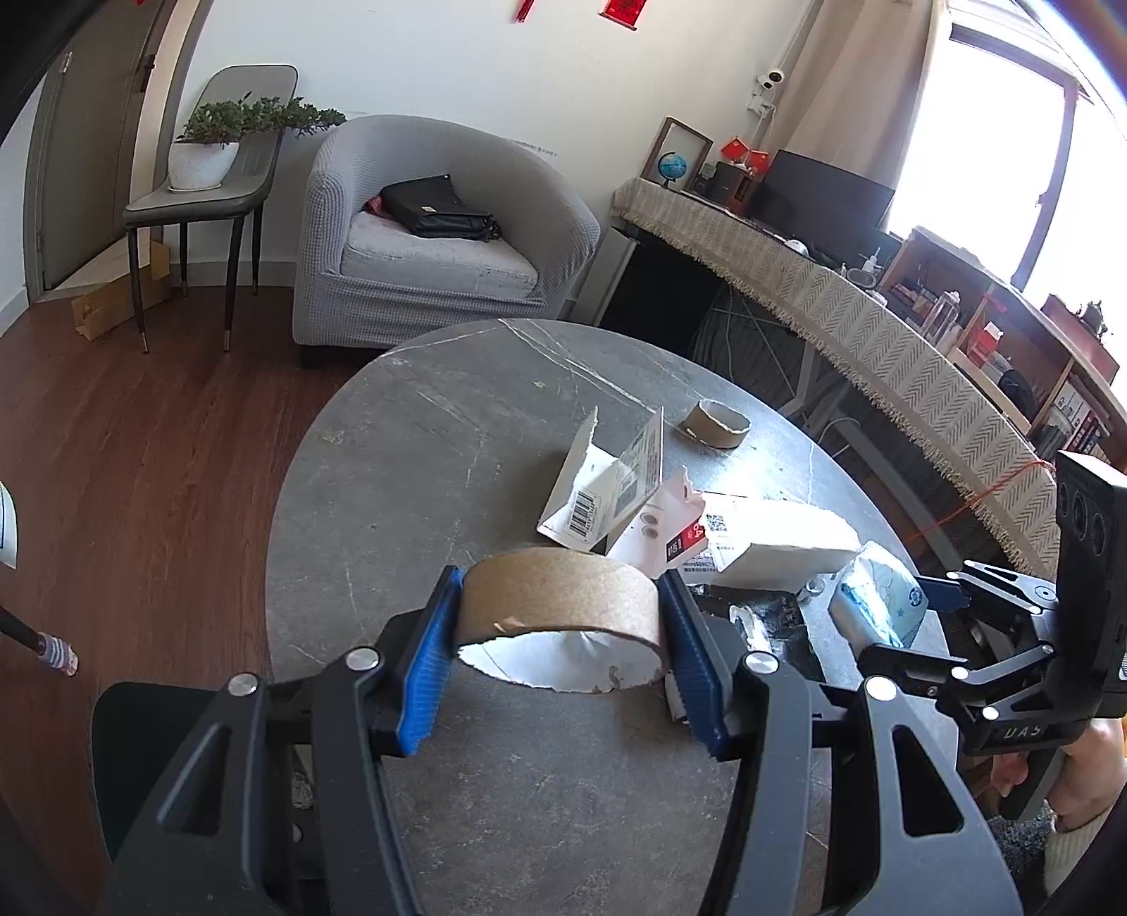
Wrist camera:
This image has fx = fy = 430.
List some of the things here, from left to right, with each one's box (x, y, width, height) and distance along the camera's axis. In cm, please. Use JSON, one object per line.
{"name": "gray chair", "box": [293, 116, 307, 232], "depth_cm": 81.4}
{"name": "black leather bag", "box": [380, 175, 120, 66], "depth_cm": 97.4}
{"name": "torn white cardboard box", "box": [537, 409, 170, 170], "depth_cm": 21.0}
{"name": "blue globe", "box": [657, 152, 31, 35], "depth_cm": 132.0}
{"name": "torn white cardboard box", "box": [681, 493, 180, 100], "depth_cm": 16.0}
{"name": "black monitor", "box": [747, 151, 147, 115], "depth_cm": 105.7}

